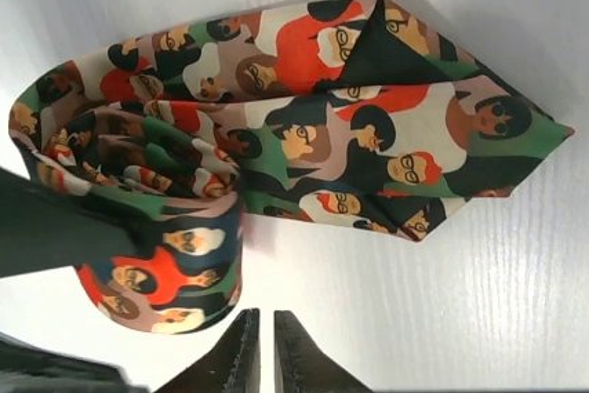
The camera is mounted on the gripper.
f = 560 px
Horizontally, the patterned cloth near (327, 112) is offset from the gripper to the right.
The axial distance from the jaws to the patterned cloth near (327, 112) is 2.5in.
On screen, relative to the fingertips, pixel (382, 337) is lower.
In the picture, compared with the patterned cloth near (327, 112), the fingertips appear lower.
